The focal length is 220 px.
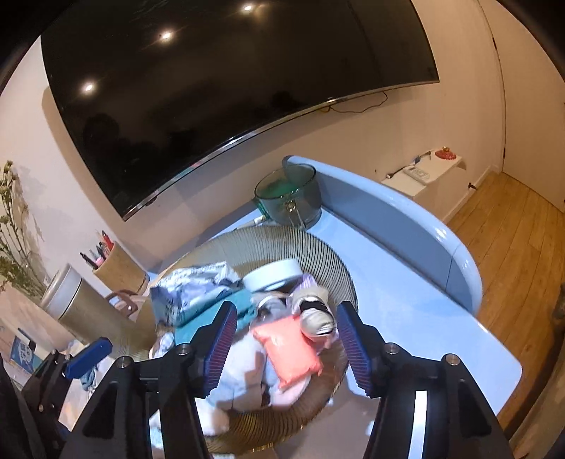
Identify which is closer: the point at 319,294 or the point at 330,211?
the point at 319,294

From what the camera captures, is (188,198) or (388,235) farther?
(188,198)

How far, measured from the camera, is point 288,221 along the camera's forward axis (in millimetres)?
340

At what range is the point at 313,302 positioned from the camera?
0.622 ft

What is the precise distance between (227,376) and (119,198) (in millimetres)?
333

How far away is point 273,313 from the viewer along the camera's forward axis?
0.19 meters

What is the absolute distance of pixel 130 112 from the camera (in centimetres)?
23.0

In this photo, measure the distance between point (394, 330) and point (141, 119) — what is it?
461 millimetres

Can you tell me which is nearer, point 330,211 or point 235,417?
point 235,417

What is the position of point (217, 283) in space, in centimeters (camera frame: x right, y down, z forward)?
(-7.5, 3.8, 23.4)

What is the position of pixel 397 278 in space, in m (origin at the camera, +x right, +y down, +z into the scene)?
(0.143, 0.037, 0.248)

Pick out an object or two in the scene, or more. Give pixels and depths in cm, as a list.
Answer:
- crinkled printed bag (194, 290): 21.8 cm
- white cloth (244, 374): 17.5 cm
- round white tin (274, 274): 22.7 cm
- coral-pink packet (290, 350): 17.2 cm

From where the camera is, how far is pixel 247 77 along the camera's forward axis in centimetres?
28.1

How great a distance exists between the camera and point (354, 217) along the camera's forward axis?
1.064 ft

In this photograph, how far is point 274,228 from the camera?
0.30 metres

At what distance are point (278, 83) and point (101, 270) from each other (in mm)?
509

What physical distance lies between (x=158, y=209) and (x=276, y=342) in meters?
0.41

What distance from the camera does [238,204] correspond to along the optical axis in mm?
514
